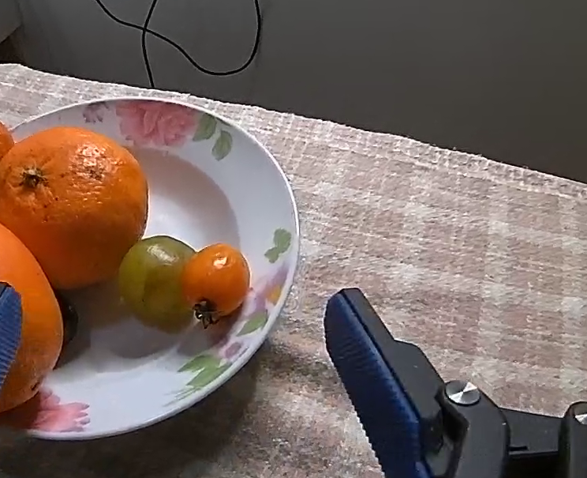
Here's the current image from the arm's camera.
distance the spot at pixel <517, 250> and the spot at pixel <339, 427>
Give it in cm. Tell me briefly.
Around 12.8 cm.
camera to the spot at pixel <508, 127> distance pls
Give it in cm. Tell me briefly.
About 56.4 cm from the camera.
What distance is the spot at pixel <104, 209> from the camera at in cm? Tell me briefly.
The camera is 17.2 cm from the spot at pixel <104, 209>.
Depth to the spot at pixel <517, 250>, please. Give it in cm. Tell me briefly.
23.5 cm or so.
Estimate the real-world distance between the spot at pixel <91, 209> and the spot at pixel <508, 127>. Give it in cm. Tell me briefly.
I get 54.3 cm.
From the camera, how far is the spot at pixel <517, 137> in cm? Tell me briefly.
It's 57.3 cm away.
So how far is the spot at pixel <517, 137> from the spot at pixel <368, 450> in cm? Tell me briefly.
Roughly 51.6 cm.
